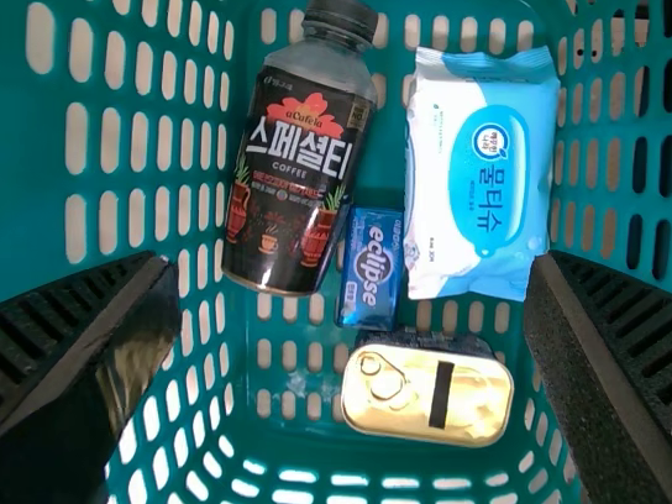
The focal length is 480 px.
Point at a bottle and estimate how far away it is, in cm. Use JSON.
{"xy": [290, 185], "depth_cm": 25.1}
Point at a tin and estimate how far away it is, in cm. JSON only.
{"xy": [410, 397], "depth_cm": 28.5}
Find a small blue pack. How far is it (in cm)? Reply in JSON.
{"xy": [369, 273], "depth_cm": 30.1}
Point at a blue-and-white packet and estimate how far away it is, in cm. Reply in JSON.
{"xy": [484, 180], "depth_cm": 26.6}
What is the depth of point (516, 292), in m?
0.296
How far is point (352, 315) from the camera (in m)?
0.304
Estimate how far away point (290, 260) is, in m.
0.262
